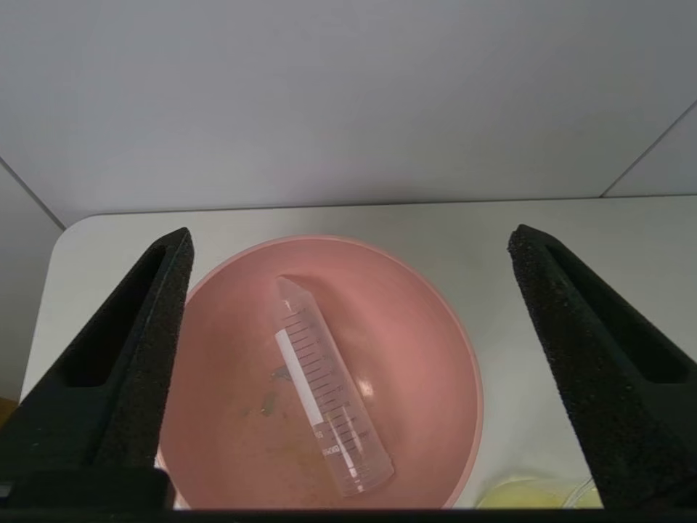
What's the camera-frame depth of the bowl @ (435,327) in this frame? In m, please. 0.240 m
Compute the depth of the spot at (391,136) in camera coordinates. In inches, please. 10.9 in
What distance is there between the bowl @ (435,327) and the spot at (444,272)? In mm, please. 95 mm
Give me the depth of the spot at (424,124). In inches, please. 10.6 in
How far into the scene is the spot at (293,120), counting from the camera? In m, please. 0.256 m
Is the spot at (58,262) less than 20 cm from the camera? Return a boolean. False
